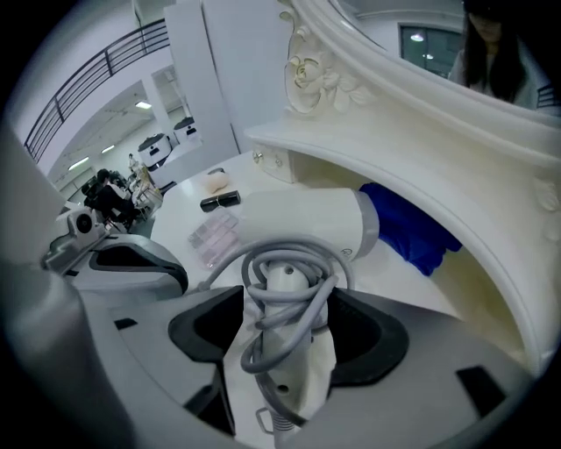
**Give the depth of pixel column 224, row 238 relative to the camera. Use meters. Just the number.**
0.18

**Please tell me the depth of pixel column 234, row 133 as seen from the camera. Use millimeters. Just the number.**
907

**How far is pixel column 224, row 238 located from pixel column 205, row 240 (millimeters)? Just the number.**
35

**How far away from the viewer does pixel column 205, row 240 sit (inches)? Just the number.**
7

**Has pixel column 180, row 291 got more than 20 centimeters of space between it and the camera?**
no

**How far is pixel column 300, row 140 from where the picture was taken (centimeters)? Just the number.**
16

